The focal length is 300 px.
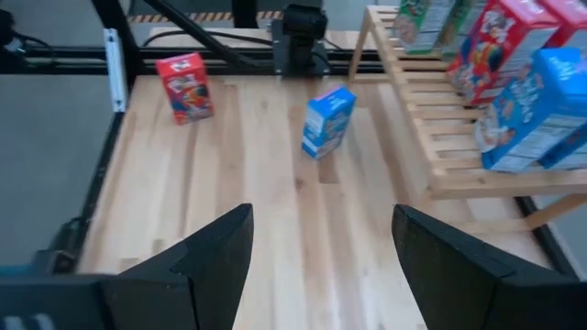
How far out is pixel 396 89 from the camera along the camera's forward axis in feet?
1.471

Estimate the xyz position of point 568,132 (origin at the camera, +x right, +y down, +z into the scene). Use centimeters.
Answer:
(27.5, -3.6, 29.6)

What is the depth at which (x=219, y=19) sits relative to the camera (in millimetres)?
2161

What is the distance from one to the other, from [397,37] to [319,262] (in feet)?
1.305

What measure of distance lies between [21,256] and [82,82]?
1065 mm

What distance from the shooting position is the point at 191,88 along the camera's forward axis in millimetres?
530

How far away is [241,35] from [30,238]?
1.286m

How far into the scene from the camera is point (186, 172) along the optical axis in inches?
20.83

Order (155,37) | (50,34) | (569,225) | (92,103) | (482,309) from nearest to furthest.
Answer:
1. (482,309)
2. (569,225)
3. (155,37)
4. (92,103)
5. (50,34)

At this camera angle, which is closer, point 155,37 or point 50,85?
point 155,37

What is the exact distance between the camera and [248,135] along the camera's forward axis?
0.590 m

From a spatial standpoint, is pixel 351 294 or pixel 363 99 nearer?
pixel 351 294

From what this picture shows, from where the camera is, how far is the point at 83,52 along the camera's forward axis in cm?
66.4

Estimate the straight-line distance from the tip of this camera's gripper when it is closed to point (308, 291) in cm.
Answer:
36.1

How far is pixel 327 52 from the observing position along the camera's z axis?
2.386ft

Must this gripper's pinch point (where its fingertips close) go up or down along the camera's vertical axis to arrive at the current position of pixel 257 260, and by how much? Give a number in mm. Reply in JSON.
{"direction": "down", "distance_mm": 123}

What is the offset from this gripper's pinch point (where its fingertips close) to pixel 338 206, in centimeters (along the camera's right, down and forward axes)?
(6.4, 4.9, 40.6)

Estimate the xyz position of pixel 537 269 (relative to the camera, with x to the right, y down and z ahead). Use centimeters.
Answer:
(5.1, 2.1, 6.2)

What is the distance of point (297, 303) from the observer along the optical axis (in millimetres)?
421

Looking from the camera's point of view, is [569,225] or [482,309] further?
[569,225]

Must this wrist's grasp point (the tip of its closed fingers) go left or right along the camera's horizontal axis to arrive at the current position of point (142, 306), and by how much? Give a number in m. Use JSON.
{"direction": "left", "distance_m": 0.033}

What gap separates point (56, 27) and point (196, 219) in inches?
96.30

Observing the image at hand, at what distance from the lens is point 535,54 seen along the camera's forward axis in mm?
299

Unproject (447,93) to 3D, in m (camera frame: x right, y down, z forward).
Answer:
(0.223, -0.109, 0.434)

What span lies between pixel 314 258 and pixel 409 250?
15.19 inches

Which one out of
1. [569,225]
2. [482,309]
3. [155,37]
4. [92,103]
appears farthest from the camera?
[92,103]

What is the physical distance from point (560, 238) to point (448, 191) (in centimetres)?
31.4
